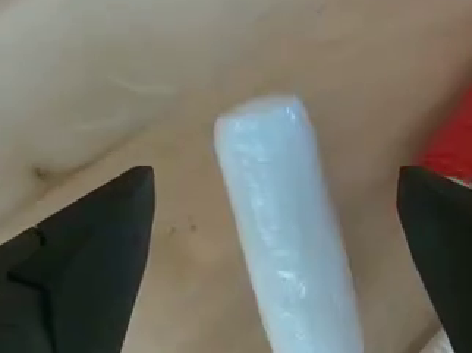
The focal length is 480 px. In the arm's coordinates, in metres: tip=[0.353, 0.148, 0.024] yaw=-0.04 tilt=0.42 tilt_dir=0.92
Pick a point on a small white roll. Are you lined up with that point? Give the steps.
Small white roll: pixel (288, 233)
Where the gripper would land: (273, 184)
Error right in the image ≈ 0.005 m
Error up in the image ≈ -0.013 m
Image right, in the arm's axes = (cos(yaw), sin(yaw)) = (cos(-0.04), sin(-0.04)) = (0.999, -0.040)
Image up, in the arm's axes = (-sin(yaw), cos(yaw)) = (0.040, 0.999)
Move = error right × image right + error up × image up = 0.005 × (0.999, -0.040) + (-0.013) × (0.040, 0.999) = (0.004, -0.013) m
Target = tip + move = (0.353, 0.148) + (0.004, -0.013) = (0.357, 0.135) m
Distance to move = √(0.004² + (-0.013)²) = 0.014 m
Lined up (within 0.02 m)? 0.014 < 0.02, so yes
